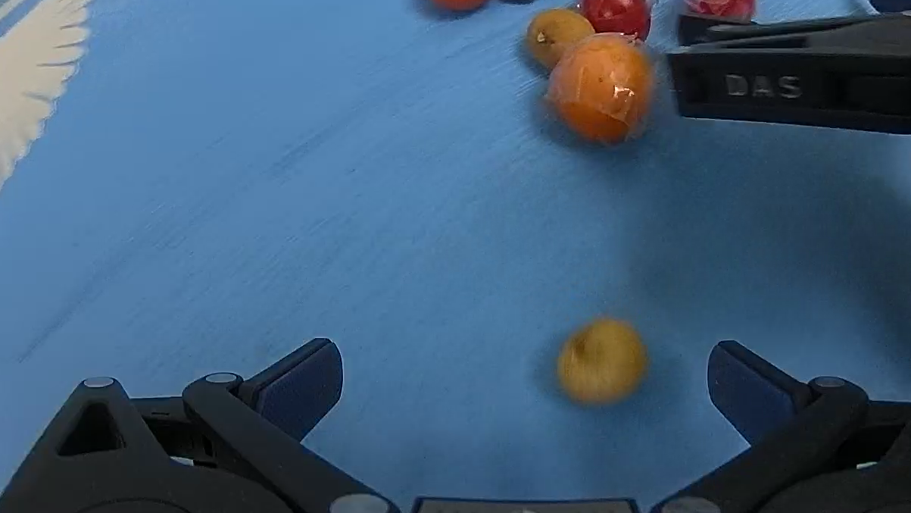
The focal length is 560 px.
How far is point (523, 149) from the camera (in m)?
0.20
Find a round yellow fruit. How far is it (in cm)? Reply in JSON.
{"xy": [602, 360], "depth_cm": 15.1}
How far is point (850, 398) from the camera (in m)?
0.08
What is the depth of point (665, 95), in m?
0.21
